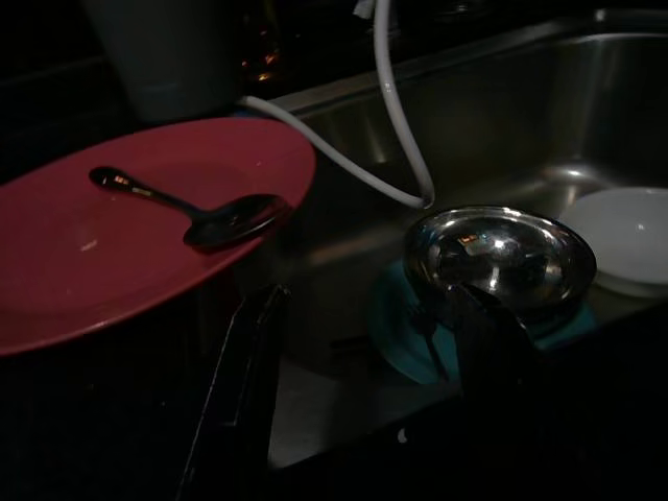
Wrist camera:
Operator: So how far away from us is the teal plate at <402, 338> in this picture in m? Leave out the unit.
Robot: 0.388
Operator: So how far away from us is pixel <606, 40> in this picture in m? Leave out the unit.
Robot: 0.471
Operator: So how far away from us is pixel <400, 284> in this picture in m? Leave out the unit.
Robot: 0.441
